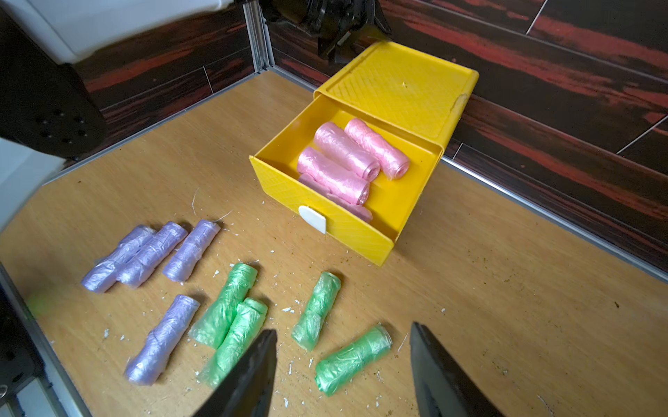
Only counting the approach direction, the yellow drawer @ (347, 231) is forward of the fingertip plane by 165 mm.
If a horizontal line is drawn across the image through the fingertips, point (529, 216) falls above it.
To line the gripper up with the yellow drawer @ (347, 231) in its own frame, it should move 8 mm right and 55 mm down.
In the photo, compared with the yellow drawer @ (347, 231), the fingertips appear lower.
